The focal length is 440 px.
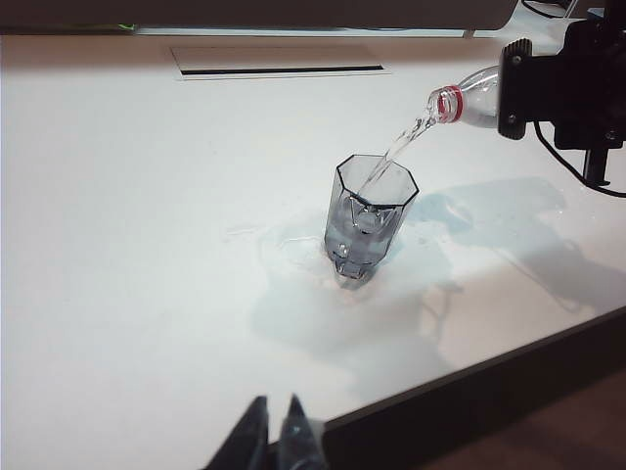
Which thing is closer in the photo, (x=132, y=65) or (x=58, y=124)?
(x=58, y=124)

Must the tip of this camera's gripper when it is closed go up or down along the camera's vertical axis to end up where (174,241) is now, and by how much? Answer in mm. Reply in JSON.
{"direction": "up", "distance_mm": 33}

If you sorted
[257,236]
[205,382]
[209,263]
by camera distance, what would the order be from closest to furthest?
1. [205,382]
2. [209,263]
3. [257,236]

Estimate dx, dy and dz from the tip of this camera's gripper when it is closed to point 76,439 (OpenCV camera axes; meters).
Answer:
(-0.165, 0.107, 0.223)

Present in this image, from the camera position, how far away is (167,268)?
43.5cm

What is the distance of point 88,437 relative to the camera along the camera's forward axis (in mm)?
320

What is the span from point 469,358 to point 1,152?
0.552m

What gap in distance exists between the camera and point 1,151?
503mm

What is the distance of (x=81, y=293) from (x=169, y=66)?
443 millimetres

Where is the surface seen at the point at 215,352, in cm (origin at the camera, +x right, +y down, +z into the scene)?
(-9.1, 10.1, 38.3)

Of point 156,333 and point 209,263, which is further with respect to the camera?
point 209,263

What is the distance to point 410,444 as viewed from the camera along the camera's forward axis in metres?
0.410

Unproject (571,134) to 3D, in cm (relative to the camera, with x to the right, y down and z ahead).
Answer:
(20.7, -8.4, 37.0)

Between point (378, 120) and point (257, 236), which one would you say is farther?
point (378, 120)

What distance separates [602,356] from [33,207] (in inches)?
27.07

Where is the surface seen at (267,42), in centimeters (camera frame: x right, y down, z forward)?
(-10.0, -36.0, 83.0)

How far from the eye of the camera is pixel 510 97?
36.9 cm

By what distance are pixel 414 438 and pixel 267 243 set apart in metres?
0.240

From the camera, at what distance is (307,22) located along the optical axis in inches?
33.72

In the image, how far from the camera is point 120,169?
51.9cm

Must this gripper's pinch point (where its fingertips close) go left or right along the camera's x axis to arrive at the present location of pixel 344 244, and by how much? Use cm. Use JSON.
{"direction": "right", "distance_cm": 3.3}

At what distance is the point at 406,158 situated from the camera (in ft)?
2.135

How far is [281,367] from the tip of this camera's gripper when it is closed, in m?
0.302

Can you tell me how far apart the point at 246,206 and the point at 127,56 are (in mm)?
376

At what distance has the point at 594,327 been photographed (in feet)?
1.791

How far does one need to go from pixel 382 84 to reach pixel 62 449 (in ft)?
2.332

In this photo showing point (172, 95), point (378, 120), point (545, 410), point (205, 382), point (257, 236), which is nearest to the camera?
point (205, 382)
